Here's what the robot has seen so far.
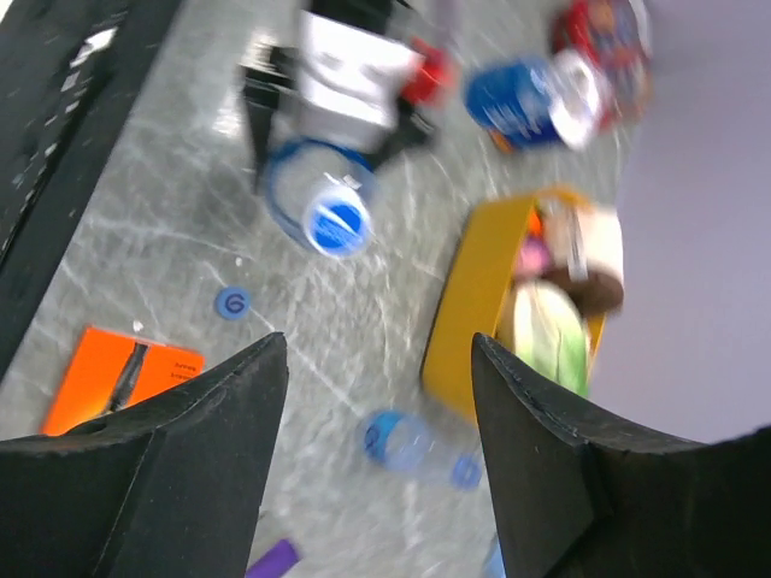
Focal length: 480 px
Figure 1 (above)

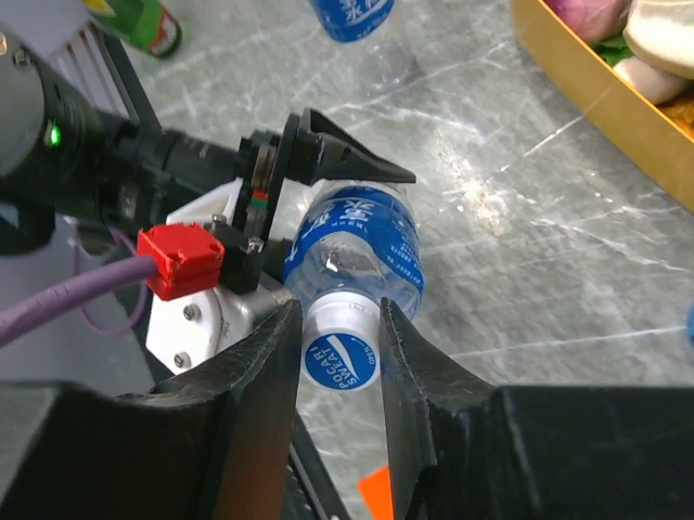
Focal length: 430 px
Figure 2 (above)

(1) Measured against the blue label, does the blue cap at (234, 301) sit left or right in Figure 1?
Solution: left
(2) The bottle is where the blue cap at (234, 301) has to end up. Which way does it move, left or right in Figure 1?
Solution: right
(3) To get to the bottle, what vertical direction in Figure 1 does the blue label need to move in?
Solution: down
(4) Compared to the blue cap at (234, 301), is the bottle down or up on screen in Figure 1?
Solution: down
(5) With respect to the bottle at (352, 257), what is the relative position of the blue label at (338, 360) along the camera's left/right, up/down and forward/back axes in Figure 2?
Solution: 0.4cm to the left, then 3.2cm down, then 3.2cm back
